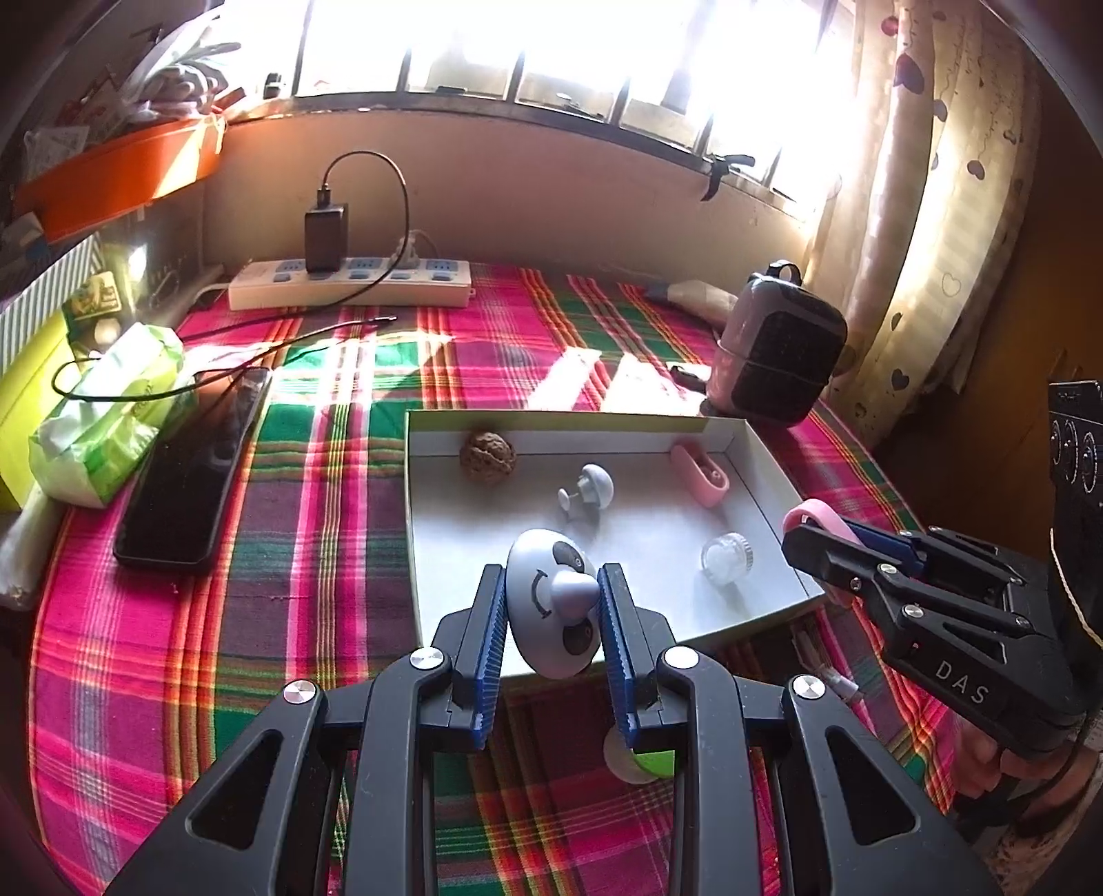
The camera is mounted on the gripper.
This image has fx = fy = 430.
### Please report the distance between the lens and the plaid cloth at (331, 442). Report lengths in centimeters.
The z-distance from the camera to the plaid cloth at (331, 442) is 23 centimeters.

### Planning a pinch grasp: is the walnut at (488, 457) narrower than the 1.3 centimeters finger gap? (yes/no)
No.

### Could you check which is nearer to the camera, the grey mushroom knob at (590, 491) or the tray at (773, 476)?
Of the grey mushroom knob at (590, 491) and the tray at (773, 476), the shallower in depth is the grey mushroom knob.

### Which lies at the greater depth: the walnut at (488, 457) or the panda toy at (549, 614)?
Of the walnut at (488, 457) and the panda toy at (549, 614), the more distant from the viewpoint is the walnut.

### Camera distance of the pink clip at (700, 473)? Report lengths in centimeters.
The pink clip at (700, 473) has a depth from the camera of 27 centimeters.

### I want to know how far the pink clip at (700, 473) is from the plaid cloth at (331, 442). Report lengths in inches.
The distance separating the pink clip at (700, 473) and the plaid cloth at (331, 442) is roughly 9 inches.

